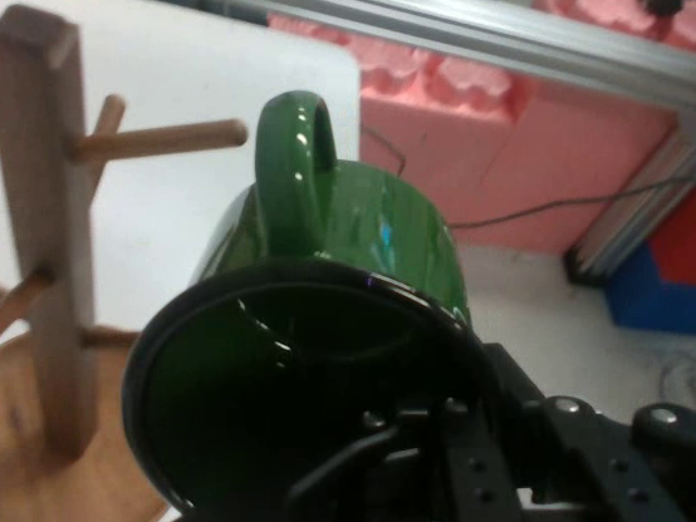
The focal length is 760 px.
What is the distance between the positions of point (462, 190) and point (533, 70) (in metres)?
0.353

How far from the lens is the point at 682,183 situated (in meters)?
1.312

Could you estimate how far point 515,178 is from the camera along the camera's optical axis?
1.391m

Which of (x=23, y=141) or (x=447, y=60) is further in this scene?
(x=447, y=60)

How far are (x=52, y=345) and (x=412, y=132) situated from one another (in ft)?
3.286

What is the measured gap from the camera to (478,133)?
50.99 inches

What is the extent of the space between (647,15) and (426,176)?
1.445 feet

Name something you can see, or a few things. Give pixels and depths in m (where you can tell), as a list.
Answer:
- handle [295, 159]
- peg [160, 138]: 0.241 m

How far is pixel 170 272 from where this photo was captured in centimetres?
58.9

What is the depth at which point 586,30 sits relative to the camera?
109.7 cm

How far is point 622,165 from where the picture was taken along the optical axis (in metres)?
1.364

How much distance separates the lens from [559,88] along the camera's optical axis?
1.219 metres

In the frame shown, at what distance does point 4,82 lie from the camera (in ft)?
0.720

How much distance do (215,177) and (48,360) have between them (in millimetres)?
314

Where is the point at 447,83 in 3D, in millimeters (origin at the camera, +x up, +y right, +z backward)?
(291, 163, -1237)

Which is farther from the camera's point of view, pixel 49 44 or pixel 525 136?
pixel 525 136

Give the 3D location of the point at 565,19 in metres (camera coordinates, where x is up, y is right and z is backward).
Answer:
(0.350, 0.315, -1.100)

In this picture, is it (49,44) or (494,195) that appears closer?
(49,44)
